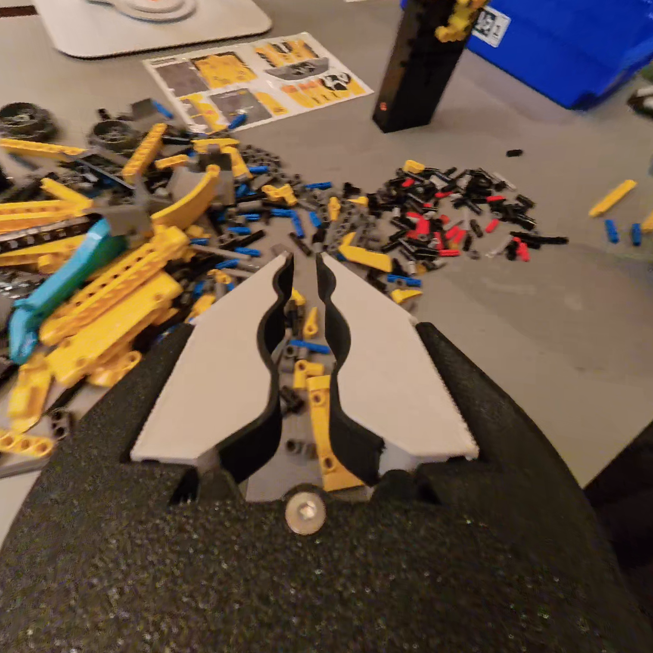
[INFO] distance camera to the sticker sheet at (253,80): 0.319m
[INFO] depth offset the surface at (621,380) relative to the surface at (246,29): -0.105m
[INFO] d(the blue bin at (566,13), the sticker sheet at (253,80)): 0.322m
